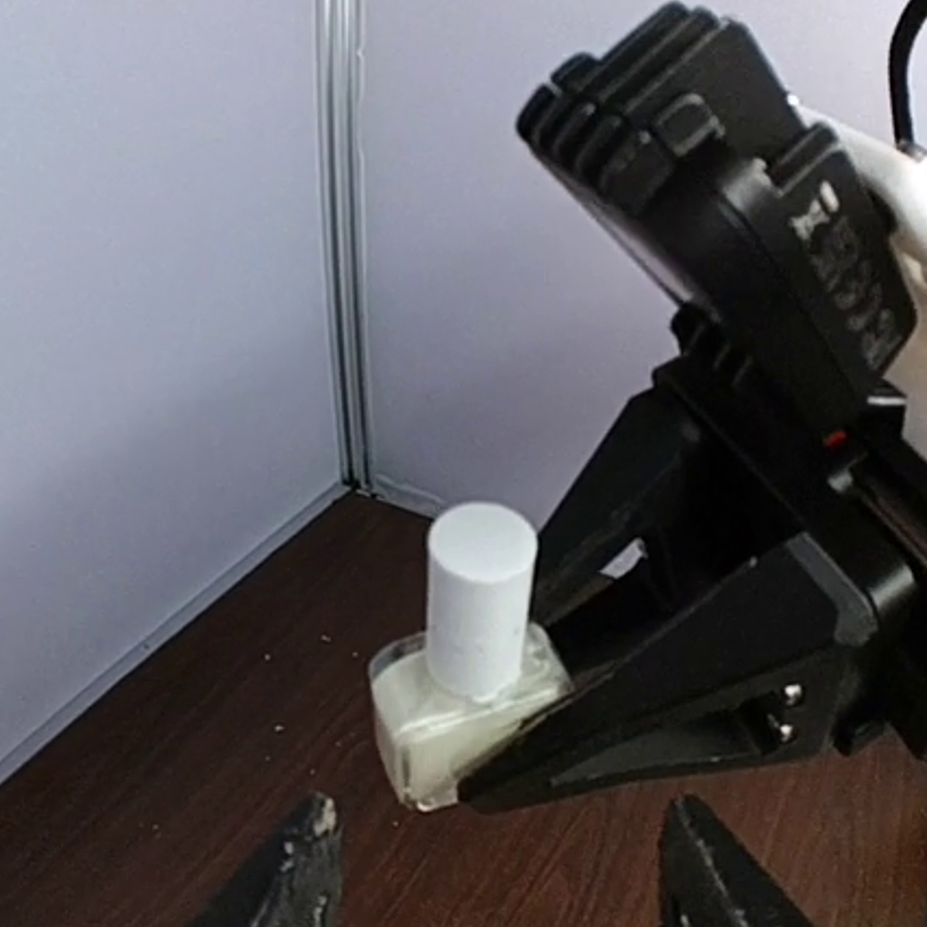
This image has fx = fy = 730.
For the fingertips to be even with the white cap, the arm must advance 0.03 m.
The end effector points straight at the white cap after shifting 0.00 m to the left and 0.03 m up.
The gap between the jaw tips and the small bottle is about 0.03 m.
